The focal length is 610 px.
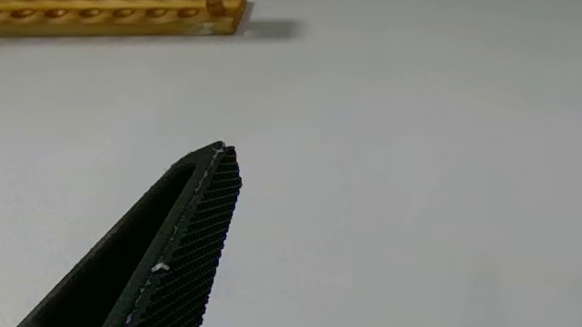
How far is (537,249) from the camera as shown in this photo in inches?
13.71

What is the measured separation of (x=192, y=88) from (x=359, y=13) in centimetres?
19.7

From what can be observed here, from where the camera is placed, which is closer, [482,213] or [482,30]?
[482,213]

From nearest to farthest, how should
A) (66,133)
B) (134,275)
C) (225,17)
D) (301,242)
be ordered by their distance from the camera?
(134,275), (301,242), (66,133), (225,17)

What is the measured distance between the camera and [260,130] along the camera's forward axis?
46.3 cm

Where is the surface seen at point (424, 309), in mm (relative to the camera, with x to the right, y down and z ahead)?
(72, 79, 315)

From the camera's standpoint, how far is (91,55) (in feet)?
1.868

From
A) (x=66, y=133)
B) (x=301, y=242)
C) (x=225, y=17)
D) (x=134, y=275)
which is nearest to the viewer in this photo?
(x=134, y=275)

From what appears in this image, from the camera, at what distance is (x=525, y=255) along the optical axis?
0.345 m

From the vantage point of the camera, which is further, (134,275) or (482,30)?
(482,30)

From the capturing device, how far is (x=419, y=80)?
1.664ft

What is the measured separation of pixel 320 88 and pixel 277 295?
0.751 feet

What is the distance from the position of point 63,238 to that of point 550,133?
1.108ft

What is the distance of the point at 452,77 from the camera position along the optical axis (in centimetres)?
50.9

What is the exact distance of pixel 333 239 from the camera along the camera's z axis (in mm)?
362

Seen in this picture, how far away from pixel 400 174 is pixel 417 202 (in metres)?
0.031

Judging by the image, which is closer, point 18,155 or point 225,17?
point 18,155

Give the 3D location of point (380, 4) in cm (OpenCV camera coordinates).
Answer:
(9.3, -16.5, 62.4)

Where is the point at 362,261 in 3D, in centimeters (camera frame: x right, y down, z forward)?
(4.2, 5.7, 34.6)

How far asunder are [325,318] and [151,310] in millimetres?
239

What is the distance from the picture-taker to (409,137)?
0.447 meters

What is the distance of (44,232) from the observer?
36.9cm
